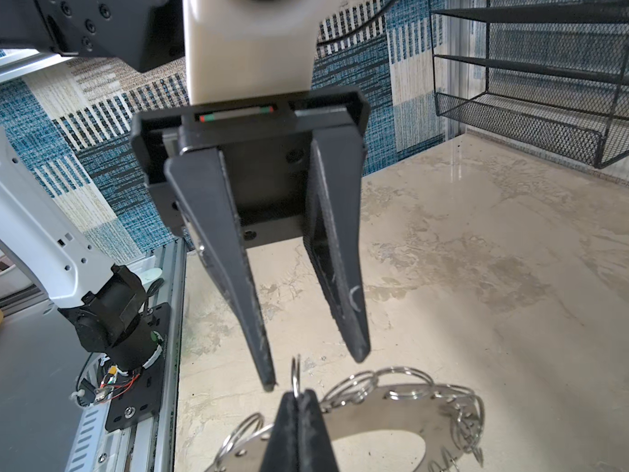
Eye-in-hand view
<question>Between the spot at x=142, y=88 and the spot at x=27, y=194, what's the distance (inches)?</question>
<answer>13 in</answer>
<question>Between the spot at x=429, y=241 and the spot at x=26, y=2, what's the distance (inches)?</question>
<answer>20 in</answer>
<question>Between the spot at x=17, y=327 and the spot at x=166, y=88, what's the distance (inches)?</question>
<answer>22 in</answer>
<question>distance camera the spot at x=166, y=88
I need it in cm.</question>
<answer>58 cm</answer>
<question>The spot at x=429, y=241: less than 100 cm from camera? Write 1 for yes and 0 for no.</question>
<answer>1</answer>
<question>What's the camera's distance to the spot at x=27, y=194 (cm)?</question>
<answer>31 cm</answer>
